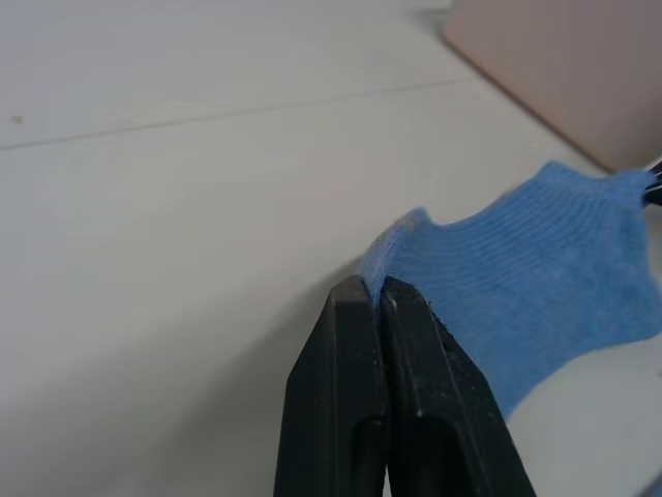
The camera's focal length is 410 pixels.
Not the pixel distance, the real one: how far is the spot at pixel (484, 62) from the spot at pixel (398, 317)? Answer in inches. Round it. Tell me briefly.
About 14 in, straight-line.
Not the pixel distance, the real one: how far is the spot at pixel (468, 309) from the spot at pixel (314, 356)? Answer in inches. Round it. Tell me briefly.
About 3 in, straight-line.
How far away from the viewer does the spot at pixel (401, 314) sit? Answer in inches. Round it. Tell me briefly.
3 in, roughly.
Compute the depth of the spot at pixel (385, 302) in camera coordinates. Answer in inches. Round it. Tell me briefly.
Around 3 in.
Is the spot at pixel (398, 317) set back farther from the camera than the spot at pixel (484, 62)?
No
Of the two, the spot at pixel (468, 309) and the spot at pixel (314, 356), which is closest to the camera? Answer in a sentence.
The spot at pixel (314, 356) is closer.
